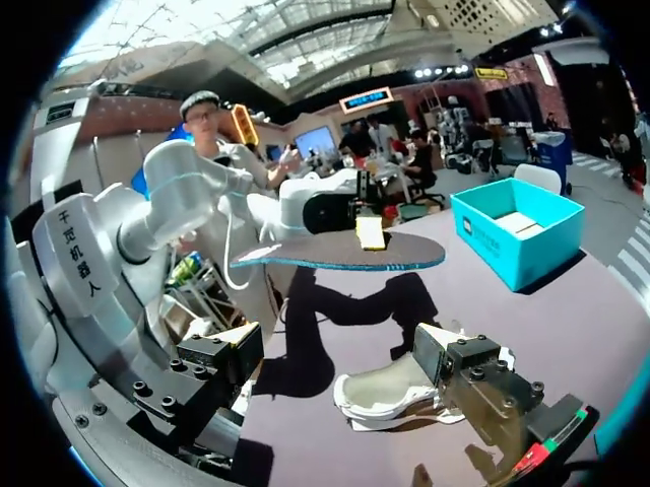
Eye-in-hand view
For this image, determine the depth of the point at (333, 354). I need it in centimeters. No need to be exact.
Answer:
Somewhere near 44 cm.
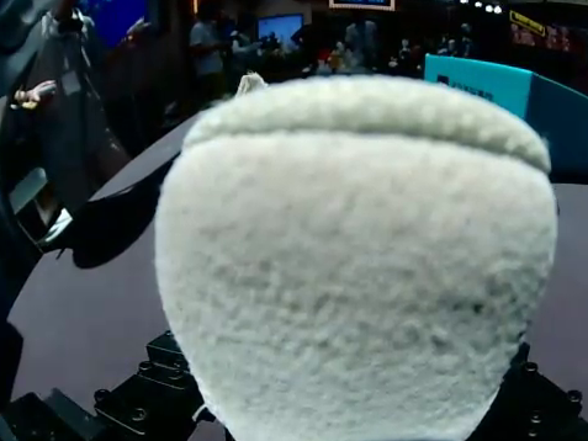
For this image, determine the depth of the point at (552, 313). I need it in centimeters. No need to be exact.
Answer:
Somewhere near 10 cm.
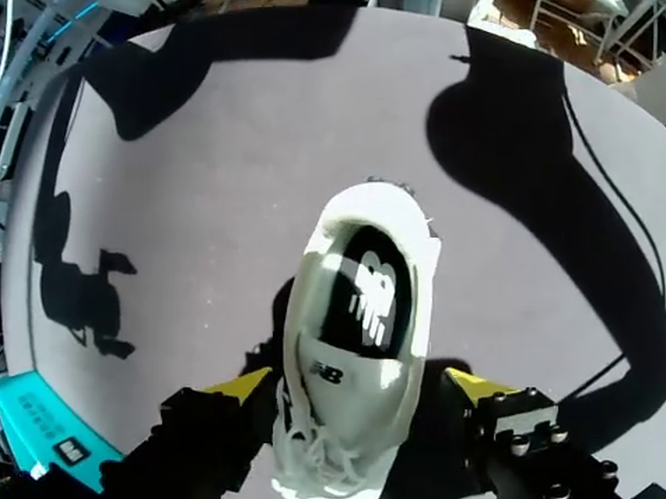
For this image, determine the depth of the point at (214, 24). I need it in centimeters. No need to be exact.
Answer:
Somewhere near 29 cm.
